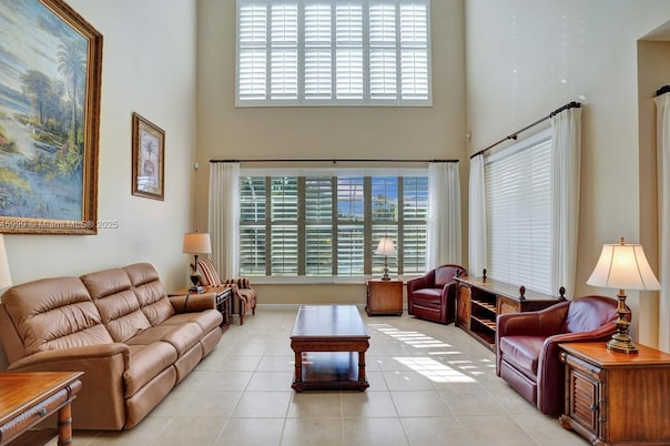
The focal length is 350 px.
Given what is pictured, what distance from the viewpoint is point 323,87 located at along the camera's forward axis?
661 cm

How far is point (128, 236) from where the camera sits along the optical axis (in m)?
4.14

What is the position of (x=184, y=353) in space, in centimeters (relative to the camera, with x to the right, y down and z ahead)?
(-139, 120, 324)

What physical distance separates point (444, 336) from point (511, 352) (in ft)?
5.80

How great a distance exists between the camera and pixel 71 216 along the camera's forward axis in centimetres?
315

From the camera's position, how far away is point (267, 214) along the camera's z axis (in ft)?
21.5

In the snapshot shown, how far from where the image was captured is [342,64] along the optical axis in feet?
21.8

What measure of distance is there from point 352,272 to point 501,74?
13.1 ft

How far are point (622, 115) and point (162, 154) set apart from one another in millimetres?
5298

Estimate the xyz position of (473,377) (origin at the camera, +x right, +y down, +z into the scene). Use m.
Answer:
(1.34, 1.51, 3.45)

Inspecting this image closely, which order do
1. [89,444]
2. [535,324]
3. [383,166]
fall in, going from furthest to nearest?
[383,166]
[535,324]
[89,444]

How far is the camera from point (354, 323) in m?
3.64

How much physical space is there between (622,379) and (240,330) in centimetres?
435

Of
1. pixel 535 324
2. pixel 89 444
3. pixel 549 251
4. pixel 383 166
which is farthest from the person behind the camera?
pixel 383 166

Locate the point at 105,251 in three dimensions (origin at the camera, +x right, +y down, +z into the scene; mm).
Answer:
(-2404, 297, 3676)

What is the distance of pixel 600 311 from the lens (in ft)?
9.61

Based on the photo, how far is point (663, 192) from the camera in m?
2.80

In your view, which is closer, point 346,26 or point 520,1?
point 520,1

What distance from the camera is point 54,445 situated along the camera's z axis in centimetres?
240

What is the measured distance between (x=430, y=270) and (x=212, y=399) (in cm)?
445

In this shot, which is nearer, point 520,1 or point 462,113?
point 520,1

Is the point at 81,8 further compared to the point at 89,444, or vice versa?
the point at 81,8

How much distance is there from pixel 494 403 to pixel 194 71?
22.2ft
